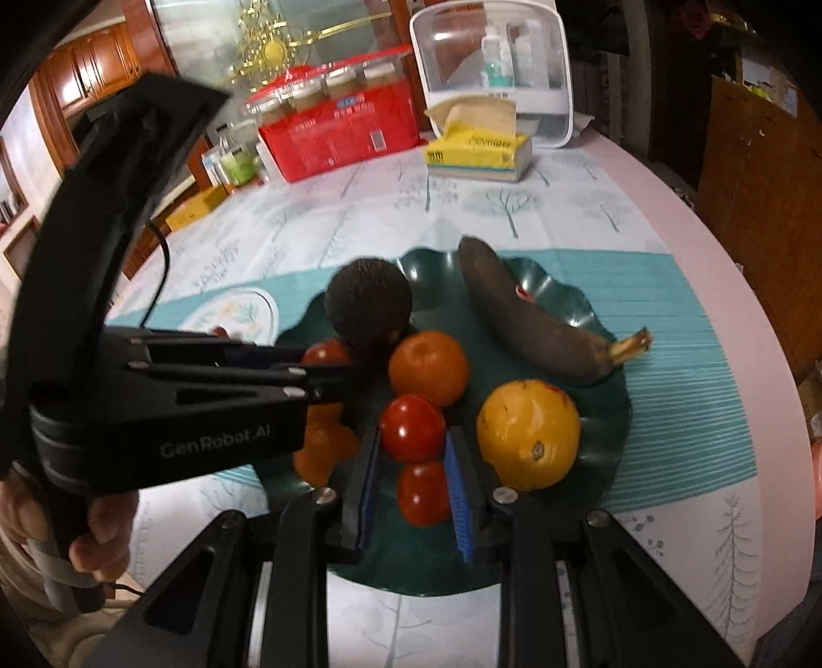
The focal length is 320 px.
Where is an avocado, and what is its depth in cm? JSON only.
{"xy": [369, 293], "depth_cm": 18.9}
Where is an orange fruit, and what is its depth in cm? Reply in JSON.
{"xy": [429, 365], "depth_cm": 16.6}
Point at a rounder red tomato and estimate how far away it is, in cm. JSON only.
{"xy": [412, 425], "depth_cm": 11.3}
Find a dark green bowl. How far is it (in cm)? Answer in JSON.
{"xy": [406, 560], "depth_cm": 13.0}
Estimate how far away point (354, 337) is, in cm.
19.4
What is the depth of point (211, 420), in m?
0.064
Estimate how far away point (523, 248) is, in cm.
27.2
